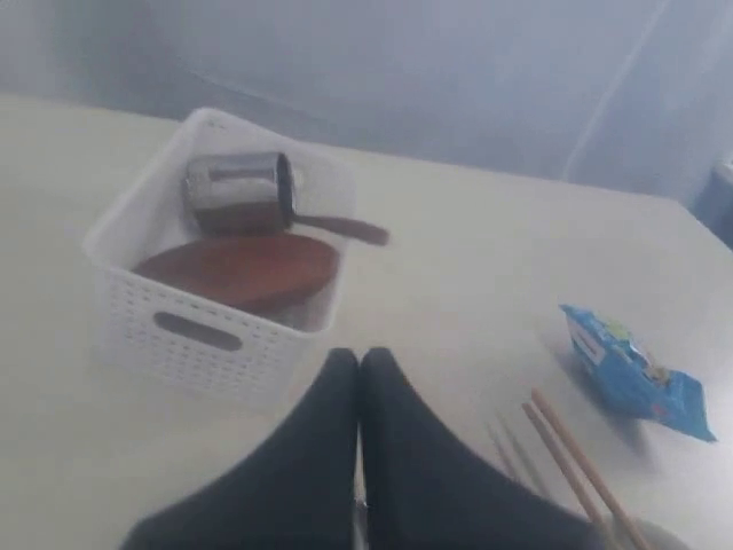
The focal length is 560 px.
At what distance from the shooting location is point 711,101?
1183 mm

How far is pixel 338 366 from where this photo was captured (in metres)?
0.109

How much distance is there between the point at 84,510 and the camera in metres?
0.302

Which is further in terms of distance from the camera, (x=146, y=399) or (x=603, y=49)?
(x=603, y=49)

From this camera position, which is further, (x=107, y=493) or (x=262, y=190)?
(x=262, y=190)

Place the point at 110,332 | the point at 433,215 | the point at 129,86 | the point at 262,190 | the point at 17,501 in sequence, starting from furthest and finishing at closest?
the point at 129,86 → the point at 433,215 → the point at 262,190 → the point at 110,332 → the point at 17,501

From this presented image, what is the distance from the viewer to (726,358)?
668 millimetres

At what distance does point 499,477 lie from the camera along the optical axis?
0.228ft

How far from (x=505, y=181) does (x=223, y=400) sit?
58.5 centimetres

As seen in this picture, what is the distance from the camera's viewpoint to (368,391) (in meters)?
0.098

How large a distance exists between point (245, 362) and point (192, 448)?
0.062m

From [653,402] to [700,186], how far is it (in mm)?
1104

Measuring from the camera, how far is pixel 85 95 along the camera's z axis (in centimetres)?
82.4

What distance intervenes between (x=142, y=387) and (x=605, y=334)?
37.4cm

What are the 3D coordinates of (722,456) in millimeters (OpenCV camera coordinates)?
(329, 190, 524)

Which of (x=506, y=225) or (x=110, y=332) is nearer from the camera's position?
(x=110, y=332)

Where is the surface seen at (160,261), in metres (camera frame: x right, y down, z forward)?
(-0.154, 0.009, 0.429)

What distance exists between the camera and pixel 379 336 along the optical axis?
0.482 metres

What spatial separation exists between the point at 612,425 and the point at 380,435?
1.600ft

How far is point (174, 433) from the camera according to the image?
0.352 m

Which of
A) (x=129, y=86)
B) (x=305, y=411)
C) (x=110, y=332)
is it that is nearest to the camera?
(x=305, y=411)

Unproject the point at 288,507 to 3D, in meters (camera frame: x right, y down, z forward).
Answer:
(-0.008, 0.027, 0.060)

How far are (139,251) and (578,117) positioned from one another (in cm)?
93.8
